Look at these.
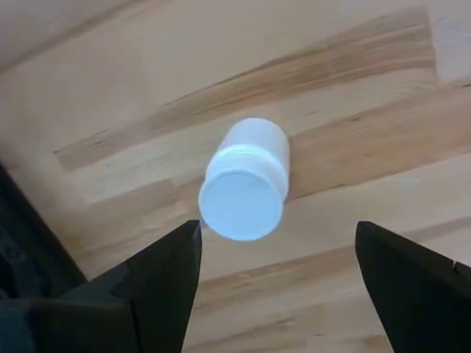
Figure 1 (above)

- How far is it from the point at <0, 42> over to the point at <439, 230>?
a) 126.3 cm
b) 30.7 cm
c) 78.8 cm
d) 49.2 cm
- b
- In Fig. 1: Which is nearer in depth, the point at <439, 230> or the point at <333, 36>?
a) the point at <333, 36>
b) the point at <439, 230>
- a
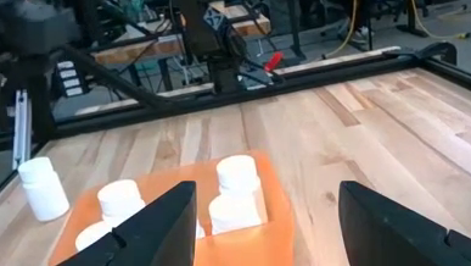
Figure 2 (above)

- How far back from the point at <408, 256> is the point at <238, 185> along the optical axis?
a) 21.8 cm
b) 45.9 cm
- a
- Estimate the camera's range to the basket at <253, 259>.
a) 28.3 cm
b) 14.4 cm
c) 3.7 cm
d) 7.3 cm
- a
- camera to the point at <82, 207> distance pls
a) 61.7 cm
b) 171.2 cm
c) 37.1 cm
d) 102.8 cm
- c
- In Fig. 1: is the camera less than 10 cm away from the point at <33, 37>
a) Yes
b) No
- b
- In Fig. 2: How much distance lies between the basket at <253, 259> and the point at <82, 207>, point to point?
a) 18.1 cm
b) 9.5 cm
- a
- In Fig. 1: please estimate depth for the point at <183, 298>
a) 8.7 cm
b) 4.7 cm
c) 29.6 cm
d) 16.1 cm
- a
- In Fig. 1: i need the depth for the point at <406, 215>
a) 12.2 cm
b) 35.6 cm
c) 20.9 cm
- c
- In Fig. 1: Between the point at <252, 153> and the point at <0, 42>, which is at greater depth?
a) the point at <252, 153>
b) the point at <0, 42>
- b
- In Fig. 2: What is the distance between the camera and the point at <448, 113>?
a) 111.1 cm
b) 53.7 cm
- b
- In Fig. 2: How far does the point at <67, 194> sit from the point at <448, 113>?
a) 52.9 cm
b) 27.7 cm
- a
